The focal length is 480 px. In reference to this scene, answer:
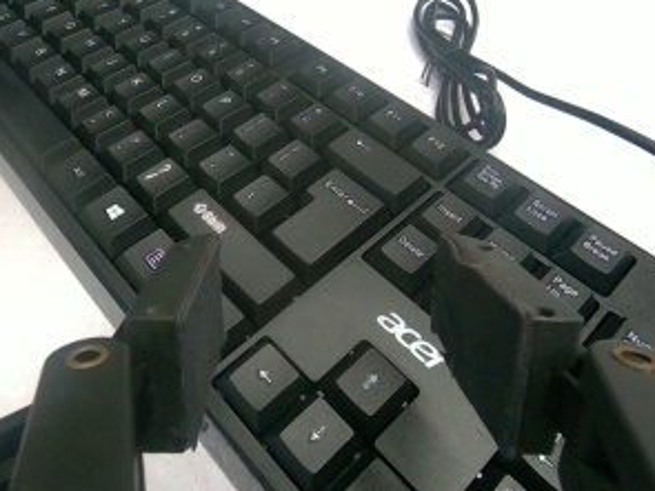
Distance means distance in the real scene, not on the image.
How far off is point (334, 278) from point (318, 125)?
0.199 ft

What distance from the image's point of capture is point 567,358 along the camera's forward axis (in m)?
0.071

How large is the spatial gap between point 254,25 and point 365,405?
169 millimetres

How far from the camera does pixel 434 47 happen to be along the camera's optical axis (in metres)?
0.234

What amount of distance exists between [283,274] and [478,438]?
0.213 feet

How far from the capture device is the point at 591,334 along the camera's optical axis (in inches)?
5.44

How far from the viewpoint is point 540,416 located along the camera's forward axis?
0.074 metres

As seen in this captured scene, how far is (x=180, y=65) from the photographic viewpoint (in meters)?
0.191

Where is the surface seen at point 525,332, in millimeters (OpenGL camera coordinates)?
(27, -12, -70)

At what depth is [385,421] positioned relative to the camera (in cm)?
12.0

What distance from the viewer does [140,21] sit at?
0.212 meters

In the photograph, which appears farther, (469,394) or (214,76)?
(214,76)

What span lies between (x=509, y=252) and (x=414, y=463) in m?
0.067

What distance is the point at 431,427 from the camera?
120 millimetres

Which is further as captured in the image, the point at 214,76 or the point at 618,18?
the point at 618,18

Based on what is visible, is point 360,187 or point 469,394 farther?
point 360,187

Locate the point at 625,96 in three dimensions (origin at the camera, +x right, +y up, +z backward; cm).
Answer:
(13.7, 6.9, -23.5)

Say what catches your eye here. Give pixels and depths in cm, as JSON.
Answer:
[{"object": "arrow keys", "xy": [320, 405], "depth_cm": 11.8}]
